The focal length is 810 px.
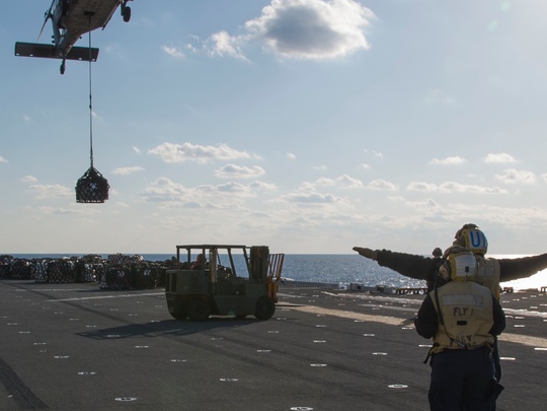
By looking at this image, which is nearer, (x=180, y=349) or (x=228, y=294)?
(x=180, y=349)

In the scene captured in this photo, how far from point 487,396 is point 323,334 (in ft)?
43.5

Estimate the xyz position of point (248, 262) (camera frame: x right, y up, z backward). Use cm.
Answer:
(-80, -184, -2621)

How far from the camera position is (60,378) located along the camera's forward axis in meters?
13.2

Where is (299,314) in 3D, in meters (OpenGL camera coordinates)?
(0.88, -3.67, -27.41)

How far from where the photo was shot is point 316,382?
1265 centimetres

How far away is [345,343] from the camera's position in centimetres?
1807

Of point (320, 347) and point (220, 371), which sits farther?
point (320, 347)

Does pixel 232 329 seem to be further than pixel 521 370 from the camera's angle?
Yes

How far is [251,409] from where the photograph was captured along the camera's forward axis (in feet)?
34.3

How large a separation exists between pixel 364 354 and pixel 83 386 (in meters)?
5.92

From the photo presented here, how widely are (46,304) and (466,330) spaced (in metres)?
27.3

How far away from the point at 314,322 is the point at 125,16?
42.5ft

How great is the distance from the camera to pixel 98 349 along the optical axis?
674 inches

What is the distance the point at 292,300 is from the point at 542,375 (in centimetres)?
2254

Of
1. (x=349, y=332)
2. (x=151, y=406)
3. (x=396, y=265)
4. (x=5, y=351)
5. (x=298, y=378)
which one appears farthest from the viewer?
(x=349, y=332)

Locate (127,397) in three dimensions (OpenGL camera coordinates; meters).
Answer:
(-2.04, -2.67, -11.37)

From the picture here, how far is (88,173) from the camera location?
163 ft

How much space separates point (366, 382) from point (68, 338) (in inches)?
365

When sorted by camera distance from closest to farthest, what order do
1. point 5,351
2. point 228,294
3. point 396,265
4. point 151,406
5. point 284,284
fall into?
point 396,265 < point 151,406 < point 5,351 < point 228,294 < point 284,284

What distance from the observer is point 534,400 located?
10.9 metres

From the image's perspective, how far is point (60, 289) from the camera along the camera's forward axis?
45.8 metres

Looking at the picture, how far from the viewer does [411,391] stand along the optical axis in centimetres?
1174
